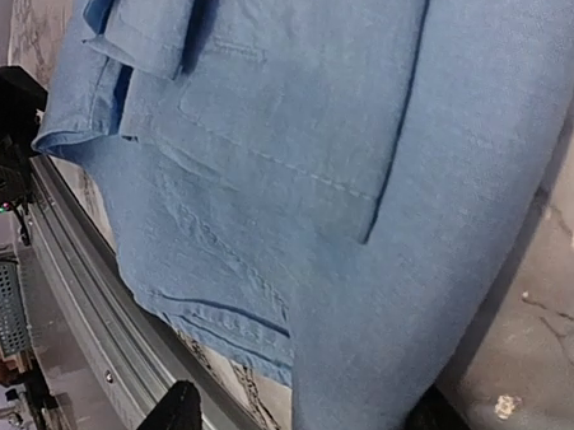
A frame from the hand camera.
how to center the jaws on the blue cloth located at (317, 73)? left or right, up or down, how much
Use centimetres. No need to be exact. Answer in a sentence.
Answer: The horizontal and vertical correction to target the blue cloth located at (317, 73) is 0 cm to the right and 7 cm up.
the depth at the blue cloth located at (317, 73) (centimetres)? No need to be exact. Answer in a sentence.
Answer: The camera's distance to the blue cloth located at (317, 73) comes out to 9 cm.
